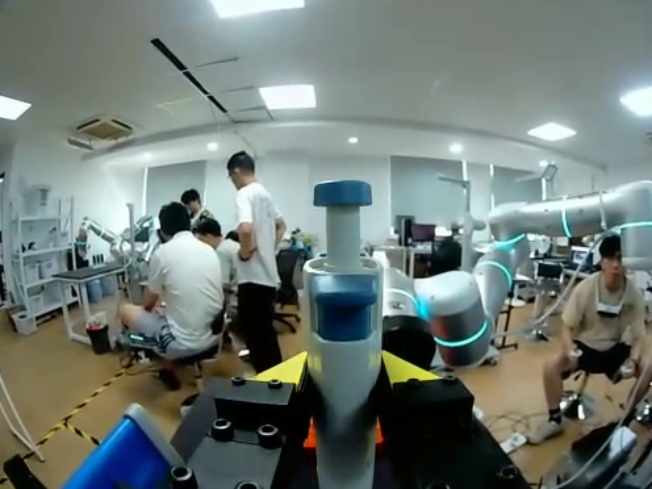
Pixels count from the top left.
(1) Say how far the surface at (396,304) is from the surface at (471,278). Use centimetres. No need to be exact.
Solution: approximately 15 centimetres
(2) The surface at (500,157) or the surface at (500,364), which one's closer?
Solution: the surface at (500,364)
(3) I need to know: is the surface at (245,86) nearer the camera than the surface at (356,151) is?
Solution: yes
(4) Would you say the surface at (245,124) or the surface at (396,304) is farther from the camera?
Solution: the surface at (245,124)
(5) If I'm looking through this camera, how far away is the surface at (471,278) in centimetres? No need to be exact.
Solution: approximately 42 centimetres
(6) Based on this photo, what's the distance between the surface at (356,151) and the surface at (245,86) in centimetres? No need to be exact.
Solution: approximately 298 centimetres
